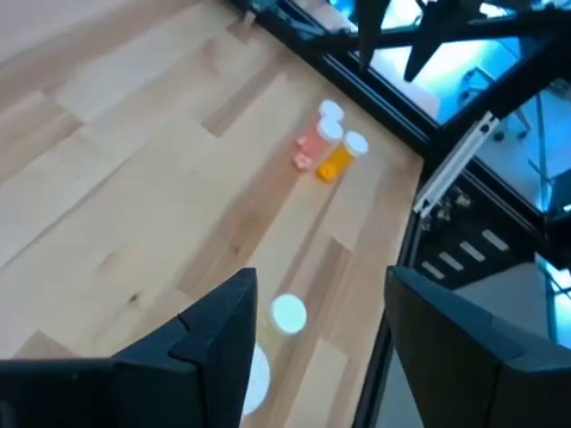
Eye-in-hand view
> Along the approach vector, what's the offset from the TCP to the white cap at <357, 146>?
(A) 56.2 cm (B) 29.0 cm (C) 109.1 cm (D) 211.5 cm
(B)
